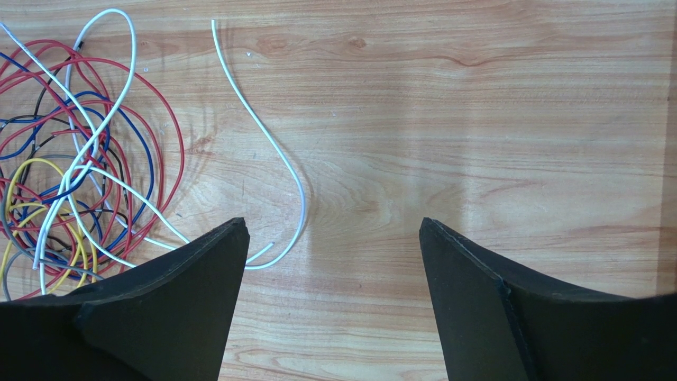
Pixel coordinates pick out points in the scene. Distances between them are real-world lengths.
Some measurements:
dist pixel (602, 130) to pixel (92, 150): 28 cm
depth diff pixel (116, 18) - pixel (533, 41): 4 cm
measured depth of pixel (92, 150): 20 cm
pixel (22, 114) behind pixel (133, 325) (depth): 16 cm
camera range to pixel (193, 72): 21 cm
